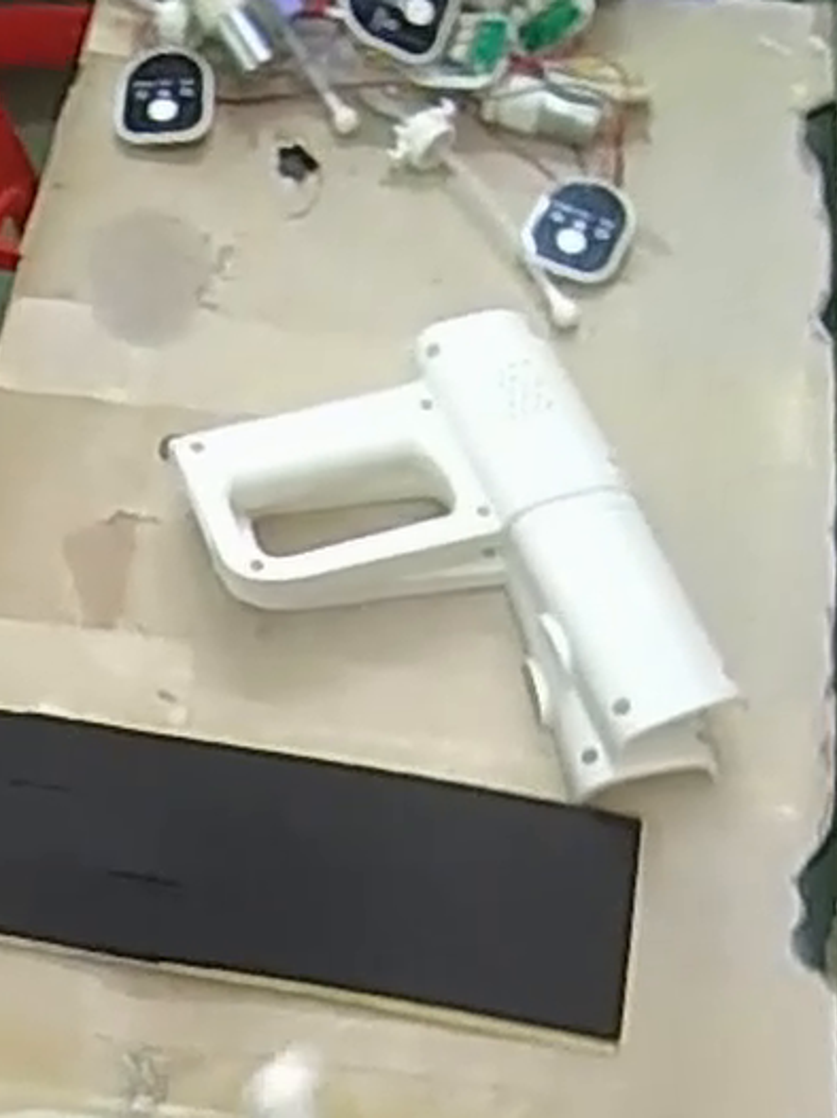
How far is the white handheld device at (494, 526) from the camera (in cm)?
67.3
